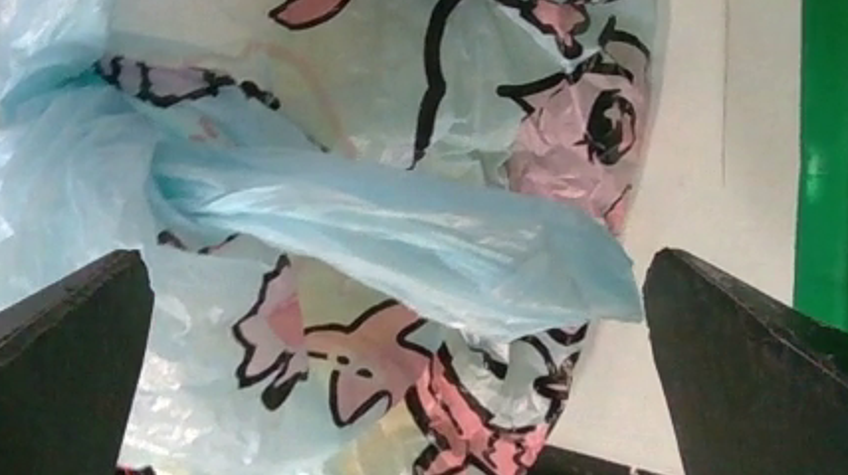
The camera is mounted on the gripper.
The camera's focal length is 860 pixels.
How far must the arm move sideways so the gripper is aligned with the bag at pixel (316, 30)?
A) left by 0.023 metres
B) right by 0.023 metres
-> A
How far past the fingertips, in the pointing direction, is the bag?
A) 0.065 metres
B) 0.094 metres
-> B
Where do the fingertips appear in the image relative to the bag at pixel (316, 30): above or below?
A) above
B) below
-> B
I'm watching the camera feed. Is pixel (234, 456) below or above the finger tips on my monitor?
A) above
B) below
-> B
